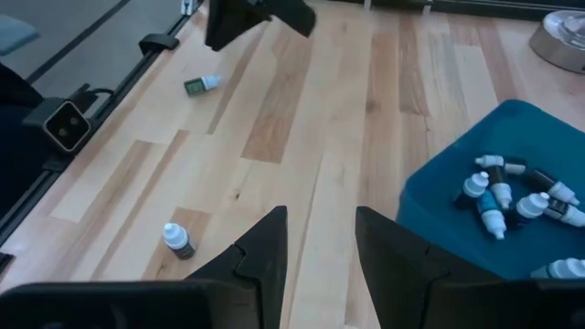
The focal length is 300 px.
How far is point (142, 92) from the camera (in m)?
0.406
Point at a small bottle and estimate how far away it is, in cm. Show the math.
Pixel: (175, 236)
Edge pixels: (167, 246), (187, 236)
Apparent size = sqrt((187 - 167)^2 + (246 - 236)^2) = 22 px
True size: about 1.8 cm
Depth = focal length * true size / apparent size = 300 * 1.8 / 22 = 24.5 cm
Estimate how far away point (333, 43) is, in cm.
48.0
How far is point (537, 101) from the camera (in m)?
0.402
